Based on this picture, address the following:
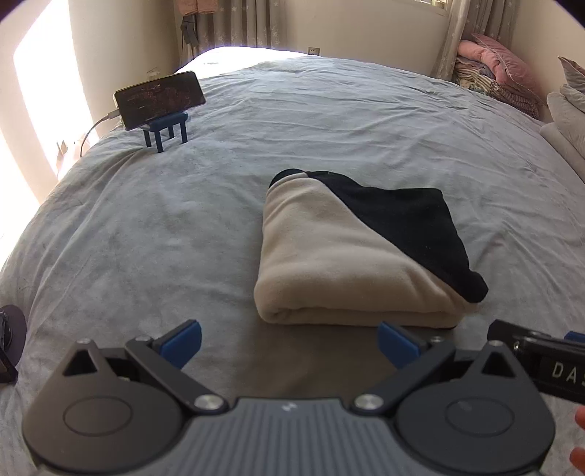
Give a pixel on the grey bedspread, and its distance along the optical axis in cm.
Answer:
(329, 121), 47.0 cm

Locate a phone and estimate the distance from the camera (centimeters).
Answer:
[158,98], 37.0 centimeters

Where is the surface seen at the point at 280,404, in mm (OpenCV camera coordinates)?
(-2, 36, 60)

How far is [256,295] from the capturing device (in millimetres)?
205

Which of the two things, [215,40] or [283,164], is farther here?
[215,40]

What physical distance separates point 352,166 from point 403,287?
23.8 centimetres

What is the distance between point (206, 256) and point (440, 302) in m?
0.21

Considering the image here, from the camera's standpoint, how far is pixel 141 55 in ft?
3.90

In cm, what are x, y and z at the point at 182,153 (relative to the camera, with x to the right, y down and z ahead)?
(-16.7, -16.6, 38.9)

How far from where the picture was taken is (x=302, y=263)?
0.20 m

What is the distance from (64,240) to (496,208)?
0.62m

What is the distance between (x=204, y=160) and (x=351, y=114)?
1.064ft

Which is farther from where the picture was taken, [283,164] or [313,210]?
[283,164]

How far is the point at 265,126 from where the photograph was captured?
446mm

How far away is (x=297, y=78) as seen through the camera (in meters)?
0.66

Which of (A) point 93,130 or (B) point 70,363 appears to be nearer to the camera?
(B) point 70,363

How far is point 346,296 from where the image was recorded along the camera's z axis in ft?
0.63

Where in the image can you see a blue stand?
(169, 121)

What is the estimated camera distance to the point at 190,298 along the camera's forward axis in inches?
9.14

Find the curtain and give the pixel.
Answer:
(234, 22)

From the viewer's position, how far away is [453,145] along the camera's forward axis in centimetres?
45.6
